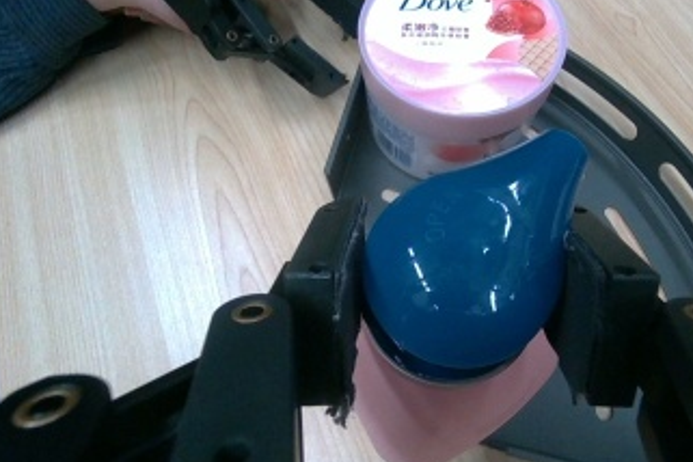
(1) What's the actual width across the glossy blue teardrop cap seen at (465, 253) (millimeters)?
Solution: The true width of the glossy blue teardrop cap seen at (465, 253) is 38 mm.
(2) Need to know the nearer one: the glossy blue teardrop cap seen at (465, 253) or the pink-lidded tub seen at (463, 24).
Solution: Looking at the glossy blue teardrop cap seen at (465, 253) and the pink-lidded tub seen at (463, 24), what sits nearer the lens is the glossy blue teardrop cap.
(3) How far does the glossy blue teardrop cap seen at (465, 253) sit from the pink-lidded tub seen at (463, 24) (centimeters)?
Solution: The pink-lidded tub seen at (463, 24) and the glossy blue teardrop cap seen at (465, 253) sit about 16.2 cm from each other.
